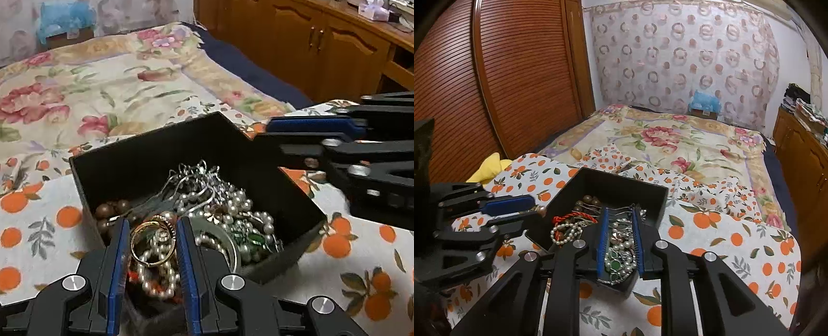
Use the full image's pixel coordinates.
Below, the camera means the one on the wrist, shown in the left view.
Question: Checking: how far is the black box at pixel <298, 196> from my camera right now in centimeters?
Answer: 19.2 cm

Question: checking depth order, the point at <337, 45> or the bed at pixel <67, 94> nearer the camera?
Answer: The bed at pixel <67, 94>

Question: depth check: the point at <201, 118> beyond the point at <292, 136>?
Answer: Yes

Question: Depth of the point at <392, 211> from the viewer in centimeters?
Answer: 8.8 cm

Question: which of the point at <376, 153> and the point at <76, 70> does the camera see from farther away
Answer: The point at <76, 70>

